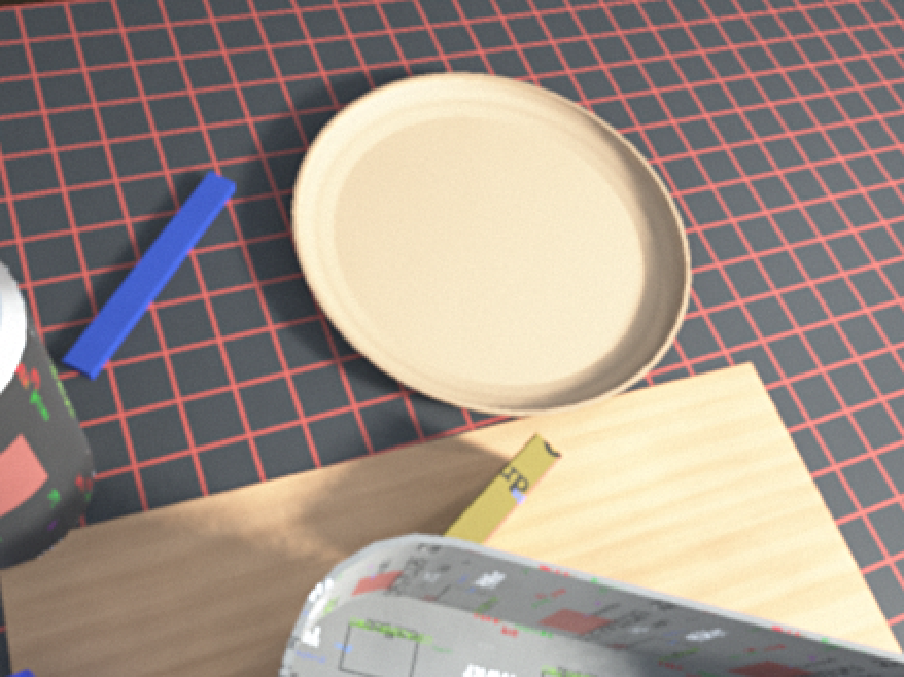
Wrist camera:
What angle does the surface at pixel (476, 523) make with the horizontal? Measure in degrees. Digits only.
0
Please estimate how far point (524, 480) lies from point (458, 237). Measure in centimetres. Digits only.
13.2
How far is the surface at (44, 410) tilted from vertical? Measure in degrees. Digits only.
0
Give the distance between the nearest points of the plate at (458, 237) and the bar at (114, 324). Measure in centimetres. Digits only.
2.9
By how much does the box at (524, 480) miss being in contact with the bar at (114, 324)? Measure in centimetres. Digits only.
14.8
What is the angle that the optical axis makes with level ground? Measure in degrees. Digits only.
59
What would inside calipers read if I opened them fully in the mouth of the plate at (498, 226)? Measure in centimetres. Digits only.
18.5
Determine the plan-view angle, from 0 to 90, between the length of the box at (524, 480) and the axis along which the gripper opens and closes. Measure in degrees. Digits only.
48
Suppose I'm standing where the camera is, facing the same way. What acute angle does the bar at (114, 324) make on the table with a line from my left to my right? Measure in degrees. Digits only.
67
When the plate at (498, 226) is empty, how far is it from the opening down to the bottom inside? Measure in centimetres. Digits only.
1.1
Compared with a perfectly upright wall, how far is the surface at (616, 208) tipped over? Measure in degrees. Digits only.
88
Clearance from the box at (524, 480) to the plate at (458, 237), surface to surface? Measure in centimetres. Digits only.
1.4
